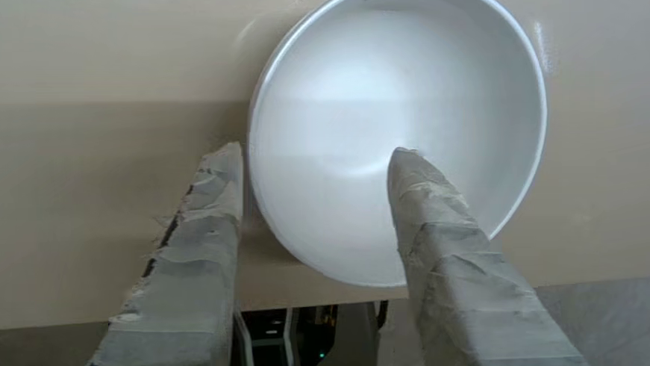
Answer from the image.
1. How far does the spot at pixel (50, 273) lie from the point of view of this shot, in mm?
Along the camera's viewing axis, the spot at pixel (50, 273) is 223 mm out.
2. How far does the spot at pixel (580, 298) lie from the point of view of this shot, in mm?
Along the camera's viewing axis, the spot at pixel (580, 298) is 1634 mm out.
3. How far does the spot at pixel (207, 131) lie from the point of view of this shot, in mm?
Along the camera's viewing axis, the spot at pixel (207, 131) is 229 mm out.
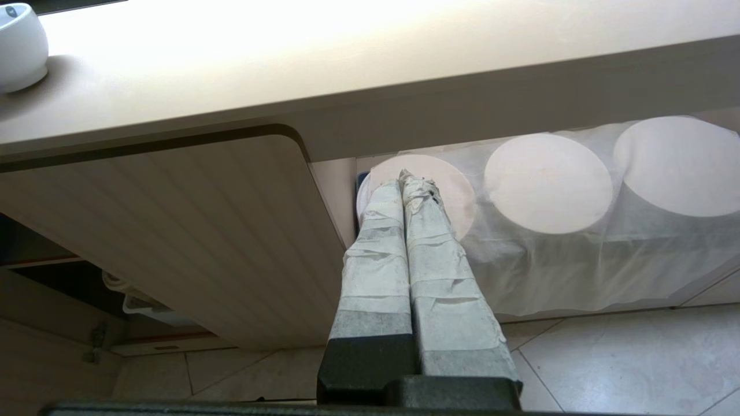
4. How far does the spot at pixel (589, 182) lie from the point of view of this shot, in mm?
Along the camera's viewing axis, the spot at pixel (589, 182) is 746 mm out.
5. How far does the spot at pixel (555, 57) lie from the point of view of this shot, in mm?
Along the camera's viewing axis, the spot at pixel (555, 57) is 336 mm out.
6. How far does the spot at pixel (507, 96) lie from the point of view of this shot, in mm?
Along the camera's viewing axis, the spot at pixel (507, 96) is 365 mm out.
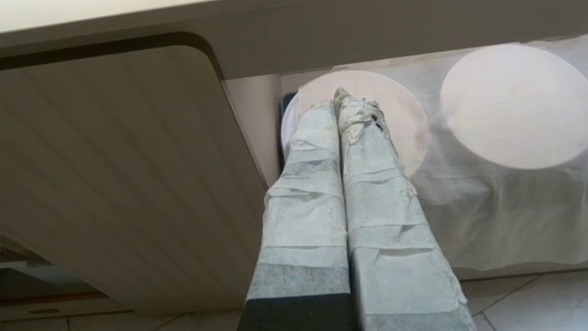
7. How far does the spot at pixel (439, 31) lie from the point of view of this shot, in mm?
Along the camera's viewing axis, the spot at pixel (439, 31) is 396 mm out.
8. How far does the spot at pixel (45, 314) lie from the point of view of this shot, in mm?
Along the camera's viewing axis, the spot at pixel (45, 314) is 1170 mm out.
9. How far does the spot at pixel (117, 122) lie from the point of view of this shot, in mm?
Along the camera's viewing axis, the spot at pixel (117, 122) is 481 mm out.
